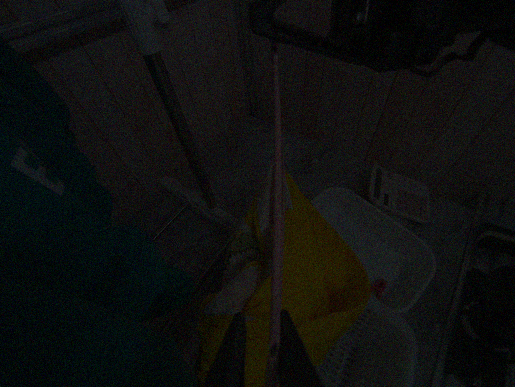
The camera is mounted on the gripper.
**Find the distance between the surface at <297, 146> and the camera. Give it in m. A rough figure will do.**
~0.70 meters.

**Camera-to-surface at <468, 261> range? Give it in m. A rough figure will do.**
~0.44 meters.

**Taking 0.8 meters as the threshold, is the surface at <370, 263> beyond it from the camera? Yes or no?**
No.

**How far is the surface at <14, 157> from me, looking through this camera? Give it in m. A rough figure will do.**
~0.12 meters.

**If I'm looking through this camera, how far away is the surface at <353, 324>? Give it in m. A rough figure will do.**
~0.35 meters.

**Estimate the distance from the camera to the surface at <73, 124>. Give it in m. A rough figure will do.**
~0.45 meters.

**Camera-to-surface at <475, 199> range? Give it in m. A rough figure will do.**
~0.54 meters.

